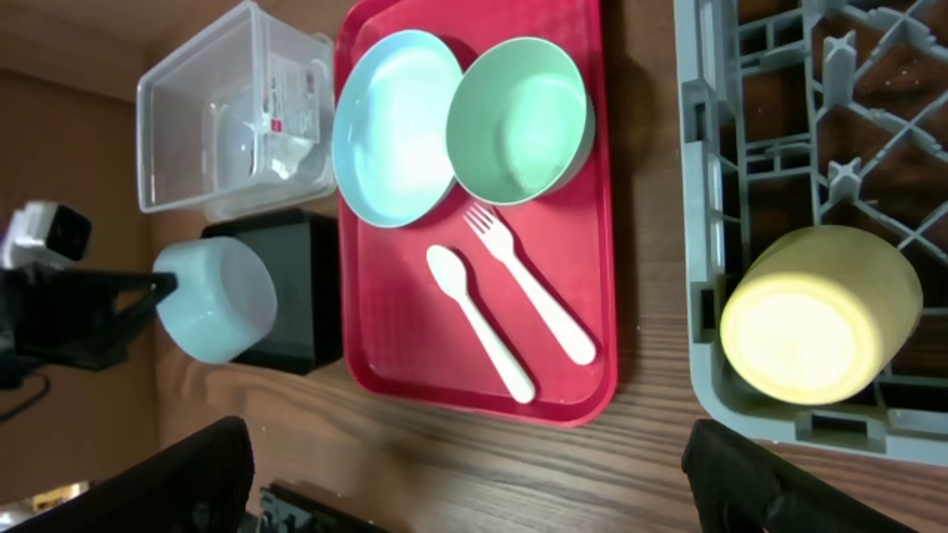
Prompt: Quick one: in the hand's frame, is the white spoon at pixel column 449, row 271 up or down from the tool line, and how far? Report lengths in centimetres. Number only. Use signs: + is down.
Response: 11.2

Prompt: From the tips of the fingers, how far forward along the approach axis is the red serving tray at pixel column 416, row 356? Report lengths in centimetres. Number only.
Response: 31.6

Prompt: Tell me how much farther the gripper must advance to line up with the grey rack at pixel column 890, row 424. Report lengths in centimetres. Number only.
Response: 8.1

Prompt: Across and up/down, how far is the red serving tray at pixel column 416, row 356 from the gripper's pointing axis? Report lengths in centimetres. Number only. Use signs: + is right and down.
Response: (-5.3, 20.2)

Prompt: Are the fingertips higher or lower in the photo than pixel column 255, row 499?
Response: higher

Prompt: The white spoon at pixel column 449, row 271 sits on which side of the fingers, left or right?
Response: left

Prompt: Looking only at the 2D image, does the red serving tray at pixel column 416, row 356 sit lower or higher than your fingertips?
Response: higher

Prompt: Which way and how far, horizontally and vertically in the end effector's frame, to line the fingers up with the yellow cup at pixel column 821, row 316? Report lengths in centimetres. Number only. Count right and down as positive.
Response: (13.8, 2.4)

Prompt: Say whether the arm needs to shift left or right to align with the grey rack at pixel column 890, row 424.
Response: right

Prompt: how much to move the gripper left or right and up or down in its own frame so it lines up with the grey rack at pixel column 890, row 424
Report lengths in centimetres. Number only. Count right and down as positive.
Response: (17.3, 7.0)

